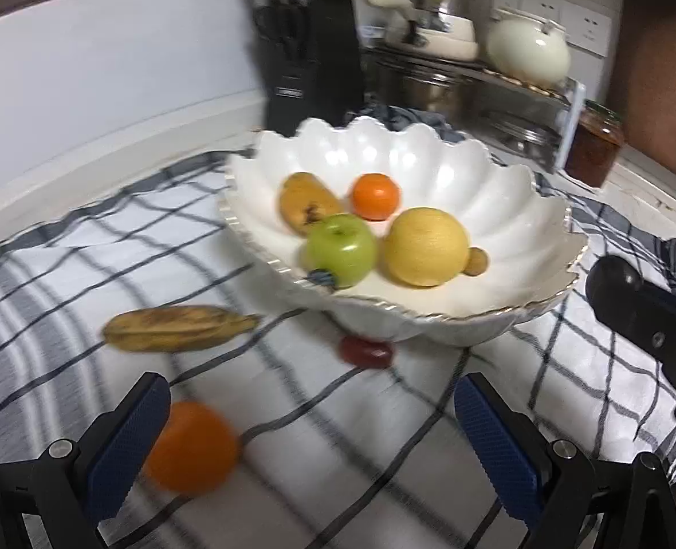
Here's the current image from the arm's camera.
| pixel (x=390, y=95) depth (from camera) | 22.6 inches |
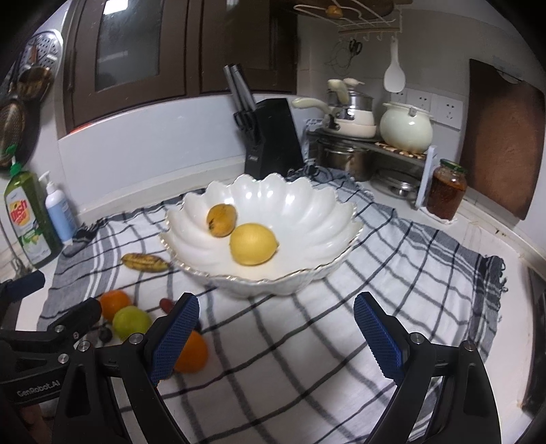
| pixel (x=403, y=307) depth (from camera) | 8.9 inches |
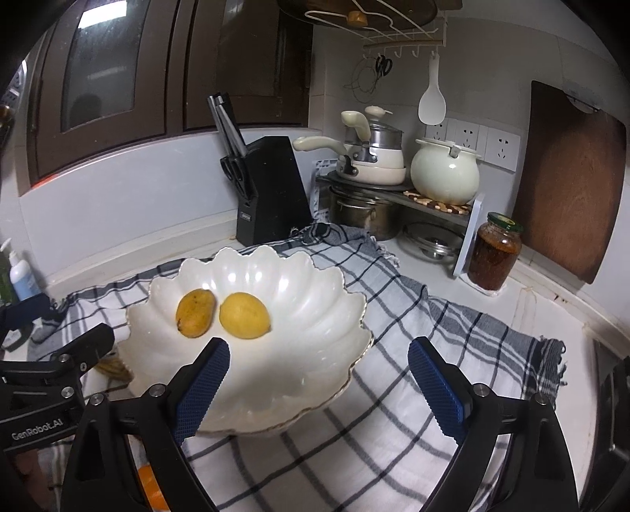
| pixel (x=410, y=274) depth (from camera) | 18.1 inches |
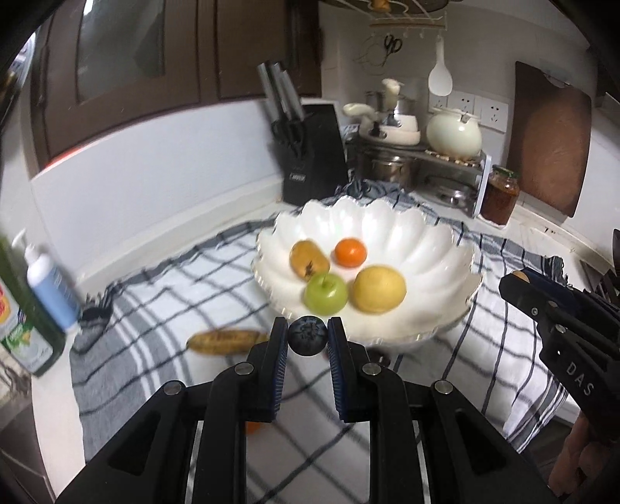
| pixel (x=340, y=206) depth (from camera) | 15.3 inches |
